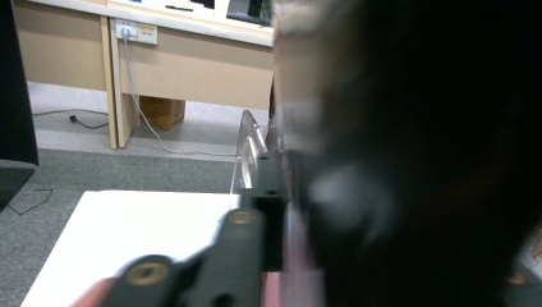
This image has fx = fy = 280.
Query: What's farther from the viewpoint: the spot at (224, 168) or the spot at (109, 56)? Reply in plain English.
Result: Farther: the spot at (224, 168)
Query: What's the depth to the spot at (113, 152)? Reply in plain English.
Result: Estimated at 1.5 m.
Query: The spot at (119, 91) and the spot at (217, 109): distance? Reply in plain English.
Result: They're about 1.0 m apart.
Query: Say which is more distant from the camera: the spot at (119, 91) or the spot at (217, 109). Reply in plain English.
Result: The spot at (217, 109) is the more distant one.
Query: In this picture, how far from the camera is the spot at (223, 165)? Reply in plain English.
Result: About 1.6 m from the camera.
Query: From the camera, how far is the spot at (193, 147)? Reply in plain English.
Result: Looks like 1.7 m.
